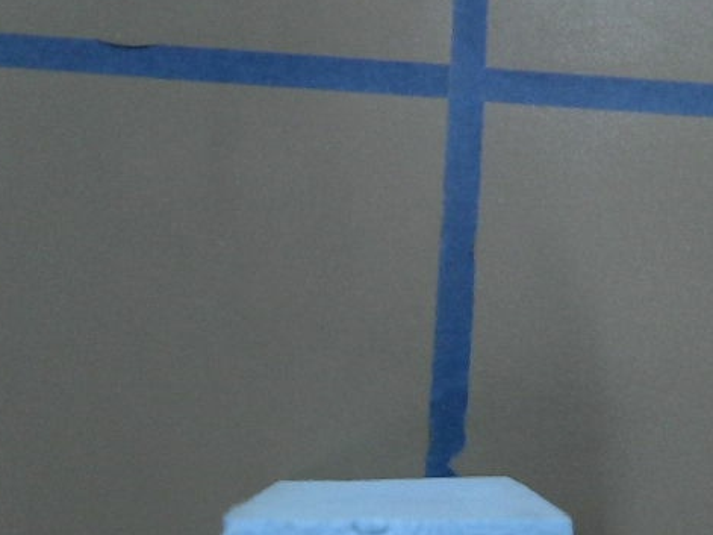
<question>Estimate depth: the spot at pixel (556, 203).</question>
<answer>Approx. 19.5 cm</answer>
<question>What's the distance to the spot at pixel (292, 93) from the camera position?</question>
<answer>Approx. 20.2 cm</answer>
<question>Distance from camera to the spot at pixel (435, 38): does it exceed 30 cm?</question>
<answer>No</answer>
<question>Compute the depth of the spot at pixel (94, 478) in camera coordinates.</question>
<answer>Approx. 18.6 cm</answer>
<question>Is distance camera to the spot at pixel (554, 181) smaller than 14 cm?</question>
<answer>No</answer>
